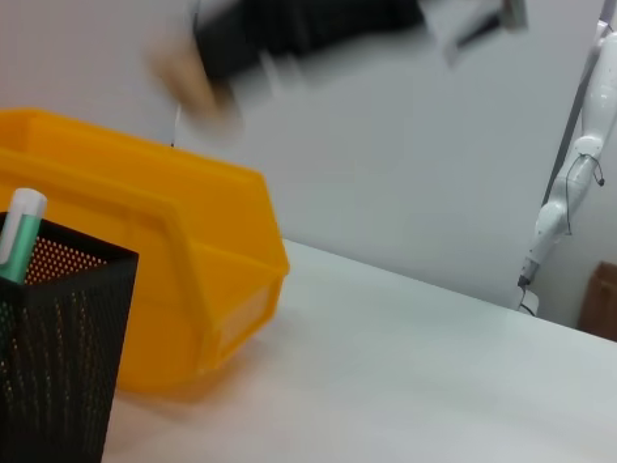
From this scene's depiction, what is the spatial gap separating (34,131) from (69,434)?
0.961 feet

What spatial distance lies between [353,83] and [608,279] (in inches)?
81.65

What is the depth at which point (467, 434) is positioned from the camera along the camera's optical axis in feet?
1.654

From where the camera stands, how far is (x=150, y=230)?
423mm

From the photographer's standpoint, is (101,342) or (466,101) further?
(466,101)

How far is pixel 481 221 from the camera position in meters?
0.828

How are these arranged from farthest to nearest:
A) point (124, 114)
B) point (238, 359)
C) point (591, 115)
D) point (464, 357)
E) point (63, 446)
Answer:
1. point (591, 115)
2. point (124, 114)
3. point (464, 357)
4. point (238, 359)
5. point (63, 446)

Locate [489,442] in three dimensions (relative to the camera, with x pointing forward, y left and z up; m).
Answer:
(0.501, -0.113, -0.132)

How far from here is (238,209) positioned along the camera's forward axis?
21.55 inches

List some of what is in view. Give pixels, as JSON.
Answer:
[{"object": "eraser", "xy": [188, 75]}]

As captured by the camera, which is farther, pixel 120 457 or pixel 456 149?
pixel 456 149

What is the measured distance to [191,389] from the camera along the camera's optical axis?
1.579ft

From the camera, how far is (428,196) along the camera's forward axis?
0.836m

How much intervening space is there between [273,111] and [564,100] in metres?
0.299

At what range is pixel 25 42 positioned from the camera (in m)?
0.606

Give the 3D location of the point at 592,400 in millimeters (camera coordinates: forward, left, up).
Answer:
(609, -216, -129)

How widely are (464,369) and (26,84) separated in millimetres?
402

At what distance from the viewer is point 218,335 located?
439 mm
